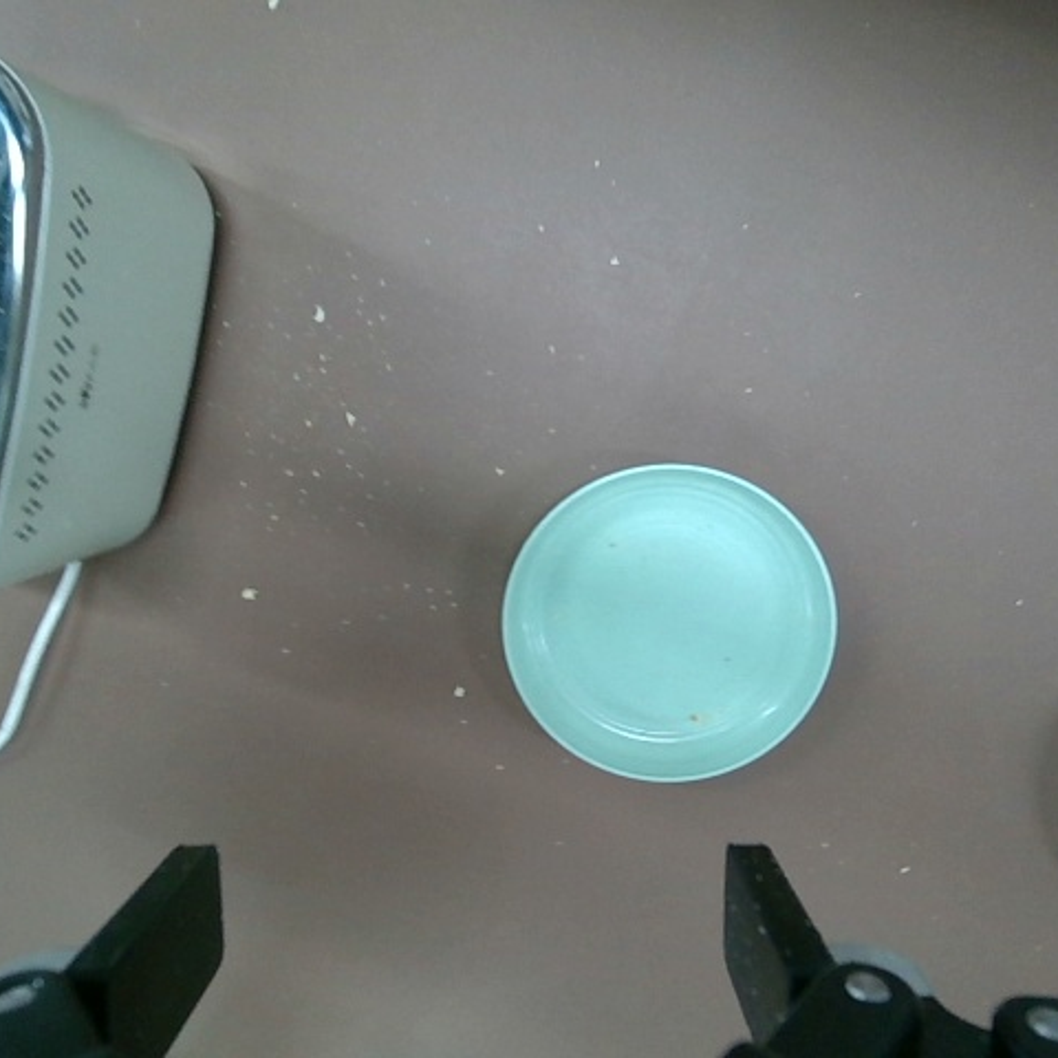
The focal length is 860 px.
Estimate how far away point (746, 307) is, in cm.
49.7
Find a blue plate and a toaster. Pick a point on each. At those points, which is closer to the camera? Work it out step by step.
Blue plate: at (671, 600), depth ~ 52.8 cm
Toaster: at (16, 247), depth ~ 34.8 cm
Depths: 34.8 < 52.8
Answer: toaster
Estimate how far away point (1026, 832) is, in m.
0.54
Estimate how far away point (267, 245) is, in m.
0.52
